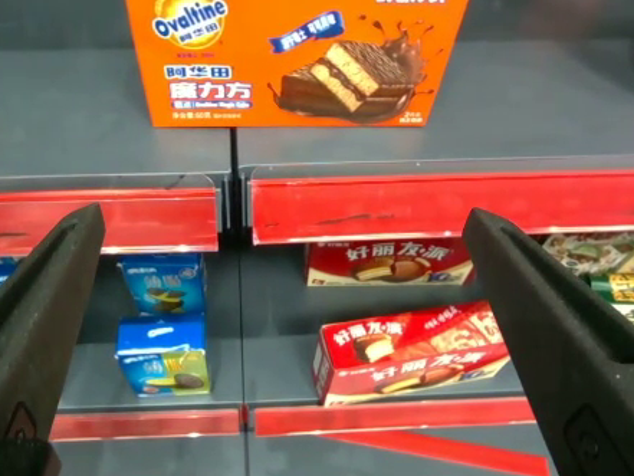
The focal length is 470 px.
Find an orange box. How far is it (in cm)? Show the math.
Location: (273, 51)
Edges: (137, 51), (450, 51)
Apparent size = 450 − 137 = 313 px
Actual size ≈ 17.6 cm
Depth = focal length × actual size ÷ apparent size = 470 × 17.6 ÷ 313 = 26.4 cm
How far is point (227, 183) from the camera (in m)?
0.284
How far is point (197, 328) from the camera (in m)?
0.526
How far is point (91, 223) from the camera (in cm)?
11.1
